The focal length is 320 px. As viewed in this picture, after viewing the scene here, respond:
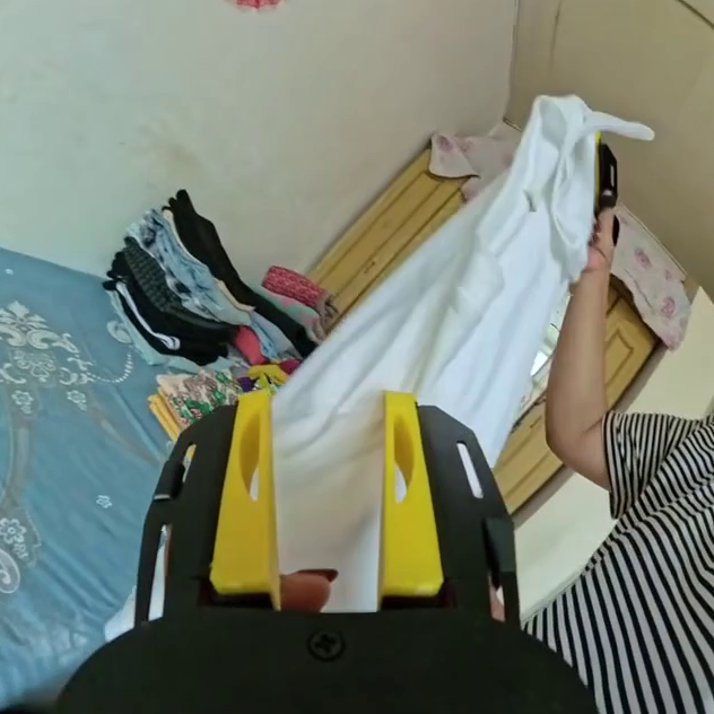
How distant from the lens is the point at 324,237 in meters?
1.599

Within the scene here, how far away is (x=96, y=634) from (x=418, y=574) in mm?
402

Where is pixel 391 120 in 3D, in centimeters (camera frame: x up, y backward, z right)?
(113.0, -130.4, 18.7)

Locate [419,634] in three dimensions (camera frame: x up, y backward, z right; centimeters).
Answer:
(-4.8, -4.2, 1.3)

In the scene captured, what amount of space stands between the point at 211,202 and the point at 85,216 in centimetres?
42.6

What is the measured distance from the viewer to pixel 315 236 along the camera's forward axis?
152.7 cm

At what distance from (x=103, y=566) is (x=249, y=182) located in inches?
46.15

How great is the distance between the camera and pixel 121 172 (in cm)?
64.3

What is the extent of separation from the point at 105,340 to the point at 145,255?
25.8 cm

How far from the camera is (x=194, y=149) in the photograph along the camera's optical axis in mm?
778

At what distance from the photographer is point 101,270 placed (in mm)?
766

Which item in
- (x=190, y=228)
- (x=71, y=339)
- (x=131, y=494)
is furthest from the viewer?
(x=190, y=228)

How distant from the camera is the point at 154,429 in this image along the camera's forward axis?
0.573 m

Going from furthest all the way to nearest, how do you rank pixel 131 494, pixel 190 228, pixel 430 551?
pixel 190 228 → pixel 131 494 → pixel 430 551

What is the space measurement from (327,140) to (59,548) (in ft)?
4.798

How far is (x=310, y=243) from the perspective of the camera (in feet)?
5.049

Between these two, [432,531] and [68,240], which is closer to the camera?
[432,531]

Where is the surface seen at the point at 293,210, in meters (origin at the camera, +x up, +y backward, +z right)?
(0.633, -1.285, -0.259)

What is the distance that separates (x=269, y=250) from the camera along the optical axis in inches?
52.72

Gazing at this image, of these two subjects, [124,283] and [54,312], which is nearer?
[54,312]

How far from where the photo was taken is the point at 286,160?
107.5 centimetres

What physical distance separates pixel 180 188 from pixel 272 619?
111.2cm
